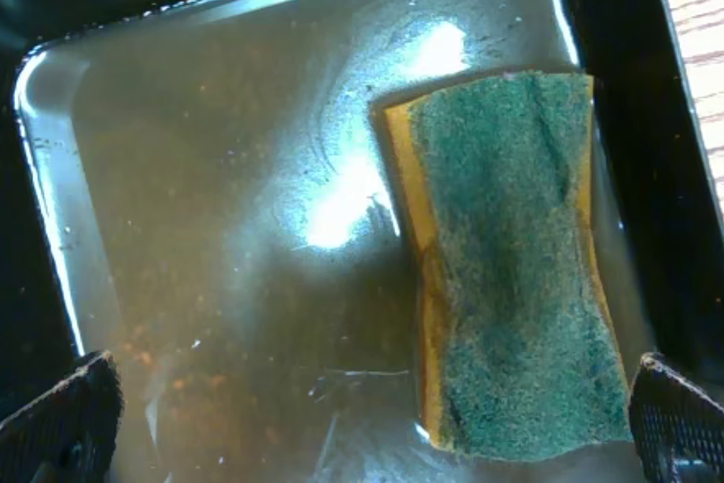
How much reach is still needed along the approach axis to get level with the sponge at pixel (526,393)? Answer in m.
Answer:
0.025
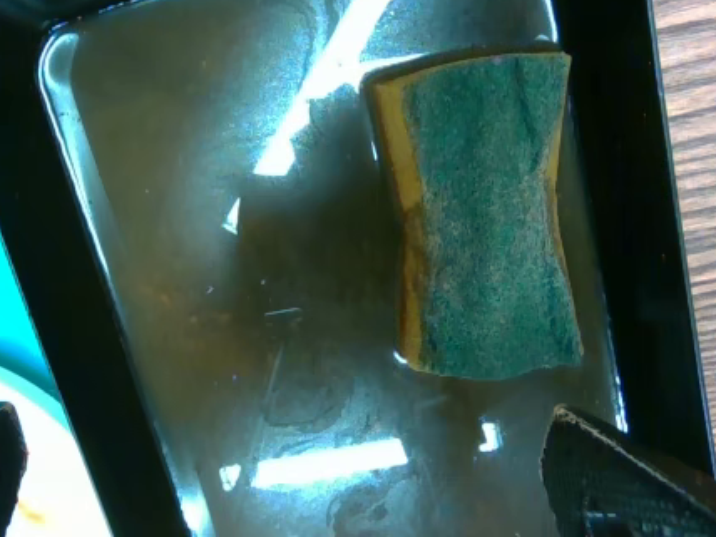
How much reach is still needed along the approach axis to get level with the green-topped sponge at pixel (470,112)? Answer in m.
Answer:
0.080
